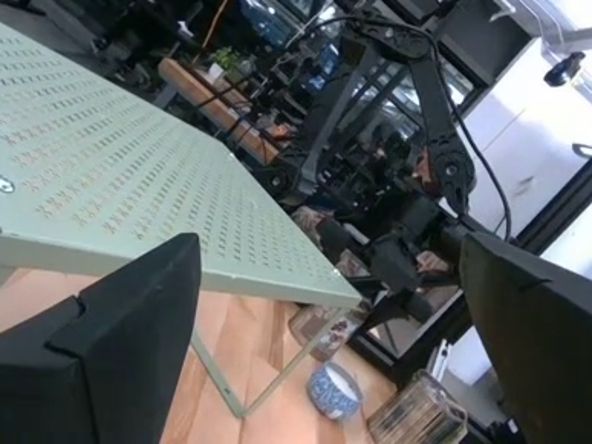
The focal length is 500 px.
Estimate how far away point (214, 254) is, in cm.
29.9
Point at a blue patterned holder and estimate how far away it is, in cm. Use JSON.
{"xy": [332, 389], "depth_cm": 58.0}
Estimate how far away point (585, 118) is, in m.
3.949
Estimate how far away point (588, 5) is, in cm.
367.5
